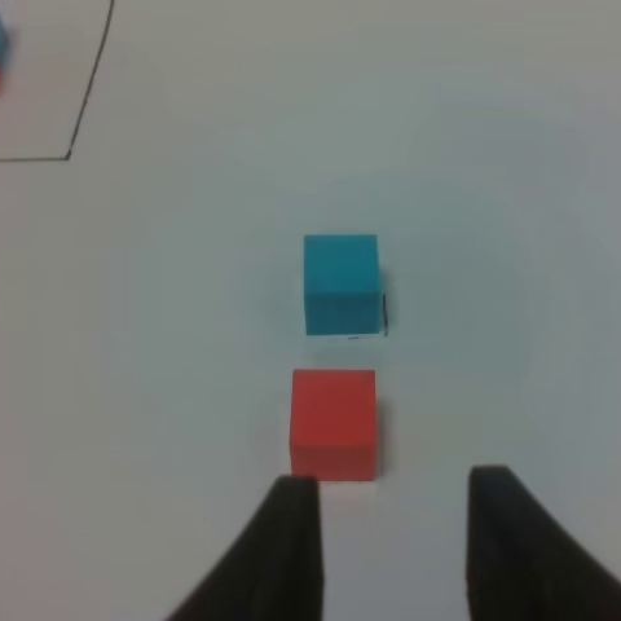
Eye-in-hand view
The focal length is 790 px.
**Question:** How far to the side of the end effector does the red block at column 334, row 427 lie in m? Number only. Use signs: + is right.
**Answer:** -0.008

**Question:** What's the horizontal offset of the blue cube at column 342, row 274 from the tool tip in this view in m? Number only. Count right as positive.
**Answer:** -0.004

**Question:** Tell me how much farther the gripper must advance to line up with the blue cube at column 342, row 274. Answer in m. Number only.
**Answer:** 0.294

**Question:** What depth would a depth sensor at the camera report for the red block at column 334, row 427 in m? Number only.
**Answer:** 0.362

